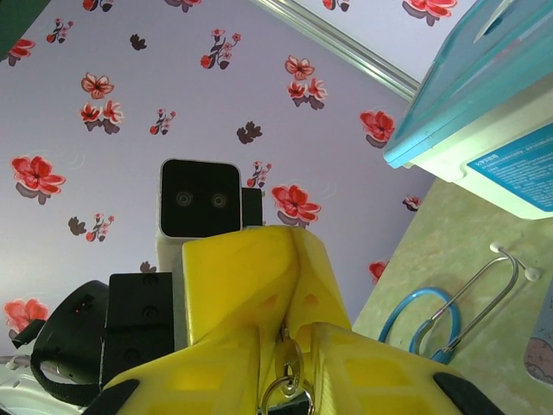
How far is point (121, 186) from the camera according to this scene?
2.351ft

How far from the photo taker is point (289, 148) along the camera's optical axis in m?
0.771

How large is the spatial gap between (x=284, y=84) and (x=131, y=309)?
735 millimetres

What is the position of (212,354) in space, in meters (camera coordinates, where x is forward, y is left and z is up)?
(0.073, 0.014, -0.032)

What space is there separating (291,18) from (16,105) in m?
0.637

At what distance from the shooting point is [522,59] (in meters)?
0.206

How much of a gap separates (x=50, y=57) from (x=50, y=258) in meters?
0.440

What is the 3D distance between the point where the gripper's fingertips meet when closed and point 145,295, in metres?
0.077

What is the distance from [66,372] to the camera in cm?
19.0

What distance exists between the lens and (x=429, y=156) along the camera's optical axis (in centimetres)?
34.5

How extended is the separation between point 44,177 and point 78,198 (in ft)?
0.271

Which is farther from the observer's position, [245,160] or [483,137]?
[245,160]

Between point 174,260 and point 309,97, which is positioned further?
point 309,97

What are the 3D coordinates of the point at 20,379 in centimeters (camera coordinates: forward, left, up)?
(30.4, 23.6, -15.7)

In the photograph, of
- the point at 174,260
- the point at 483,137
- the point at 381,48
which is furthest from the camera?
the point at 381,48

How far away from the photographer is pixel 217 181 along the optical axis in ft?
0.587

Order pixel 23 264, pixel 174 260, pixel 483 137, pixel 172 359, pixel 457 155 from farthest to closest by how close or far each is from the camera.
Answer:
1. pixel 23 264
2. pixel 457 155
3. pixel 483 137
4. pixel 174 260
5. pixel 172 359

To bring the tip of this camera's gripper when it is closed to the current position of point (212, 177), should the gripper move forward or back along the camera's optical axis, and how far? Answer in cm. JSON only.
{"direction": "forward", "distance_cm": 8.6}

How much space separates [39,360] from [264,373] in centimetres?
16.9

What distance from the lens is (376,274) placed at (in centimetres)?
74.8

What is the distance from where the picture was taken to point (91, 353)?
0.188 m

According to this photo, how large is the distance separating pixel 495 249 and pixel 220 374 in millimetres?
403

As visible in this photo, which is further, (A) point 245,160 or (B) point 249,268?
(A) point 245,160

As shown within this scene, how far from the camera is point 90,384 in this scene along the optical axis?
190mm

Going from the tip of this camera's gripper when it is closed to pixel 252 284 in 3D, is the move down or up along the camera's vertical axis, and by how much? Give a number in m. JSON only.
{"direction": "up", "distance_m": 0.017}

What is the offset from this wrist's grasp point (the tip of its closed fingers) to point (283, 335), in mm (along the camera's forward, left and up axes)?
(-1, 0, 2)

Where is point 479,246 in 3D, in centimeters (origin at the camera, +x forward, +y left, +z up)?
(44.0, -26.5, -5.1)
